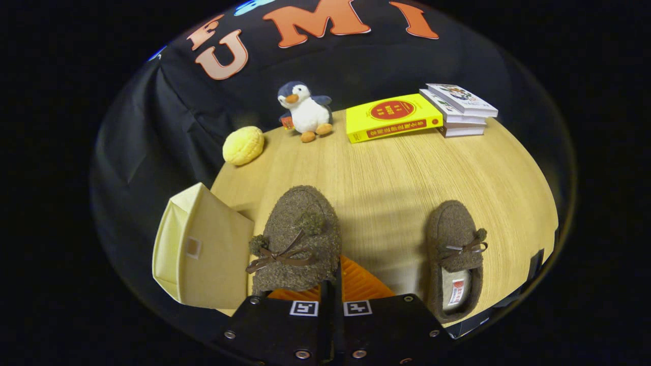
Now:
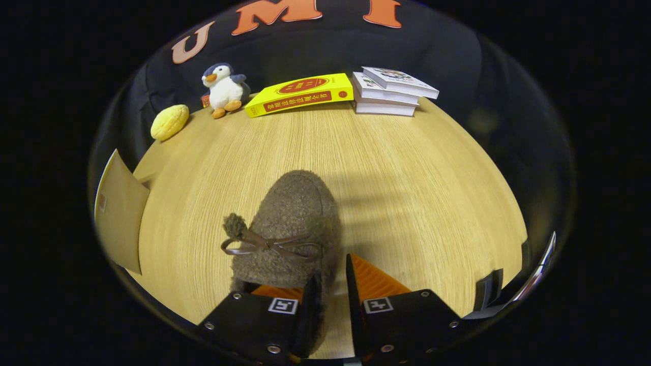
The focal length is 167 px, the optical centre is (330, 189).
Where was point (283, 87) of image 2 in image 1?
[372, 111]
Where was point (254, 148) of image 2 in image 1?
[385, 177]
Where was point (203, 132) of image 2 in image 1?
[304, 159]
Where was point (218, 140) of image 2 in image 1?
[334, 168]
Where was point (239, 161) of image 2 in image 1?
[378, 190]
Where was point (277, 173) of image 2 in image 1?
[420, 200]
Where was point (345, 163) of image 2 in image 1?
[461, 186]
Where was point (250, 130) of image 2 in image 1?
[368, 159]
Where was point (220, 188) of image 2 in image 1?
[371, 217]
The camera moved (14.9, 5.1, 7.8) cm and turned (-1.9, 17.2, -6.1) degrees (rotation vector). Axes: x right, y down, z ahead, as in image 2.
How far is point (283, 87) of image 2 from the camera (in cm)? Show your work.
In image 1: (372, 111)
Lens distortion: too large to triangulate
Depth by eye ≈ 36.2 cm
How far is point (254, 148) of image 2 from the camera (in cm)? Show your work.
In image 1: (385, 177)
Lens distortion: too large to triangulate
Depth by eye ≈ 26.5 cm
